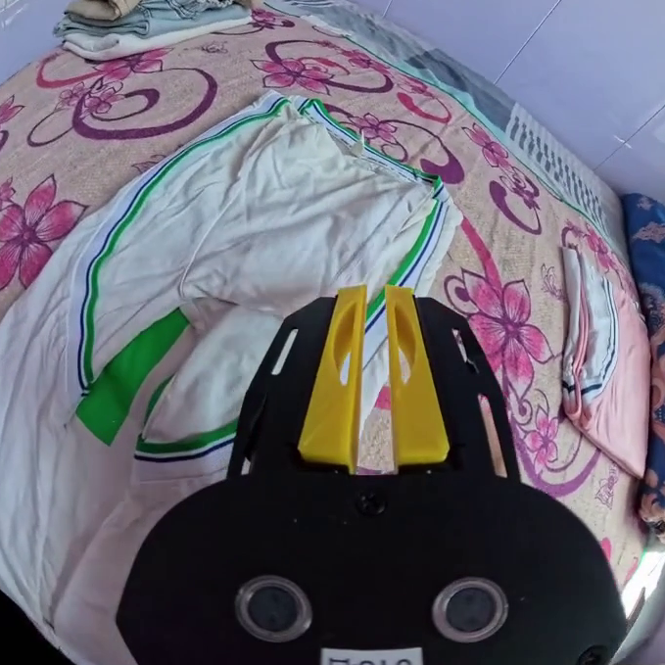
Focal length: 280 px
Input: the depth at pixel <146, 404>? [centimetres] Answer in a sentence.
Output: Relative to the camera, pixel <146, 404> sits at a depth of 15.7 cm.
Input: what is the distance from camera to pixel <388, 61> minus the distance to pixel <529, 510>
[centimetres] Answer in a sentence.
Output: The extra depth of pixel <388, 61> over pixel <529, 510> is 39.6 cm.
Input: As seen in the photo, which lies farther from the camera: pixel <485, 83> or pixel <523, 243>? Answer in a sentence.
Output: In this photo, of pixel <485, 83> and pixel <523, 243>, the more distant one is pixel <485, 83>.
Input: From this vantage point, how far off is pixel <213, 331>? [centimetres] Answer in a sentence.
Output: The z-distance from the camera to pixel <213, 331> is 17.7 cm.
